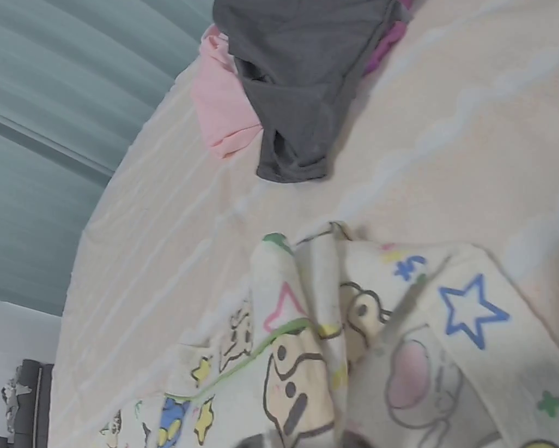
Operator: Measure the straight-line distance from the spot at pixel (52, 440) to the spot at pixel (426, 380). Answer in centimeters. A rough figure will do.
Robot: I get 98cm.
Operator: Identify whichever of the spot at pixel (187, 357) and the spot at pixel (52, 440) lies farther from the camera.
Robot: I think the spot at pixel (52, 440).
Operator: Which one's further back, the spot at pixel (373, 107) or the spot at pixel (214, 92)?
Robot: The spot at pixel (214, 92).
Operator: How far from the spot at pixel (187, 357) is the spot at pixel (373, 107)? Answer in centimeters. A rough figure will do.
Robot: Around 21cm.
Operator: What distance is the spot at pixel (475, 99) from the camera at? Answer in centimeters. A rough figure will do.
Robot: About 13cm from the camera.
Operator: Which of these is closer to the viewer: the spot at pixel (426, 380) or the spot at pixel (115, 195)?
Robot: I'd say the spot at pixel (426, 380).
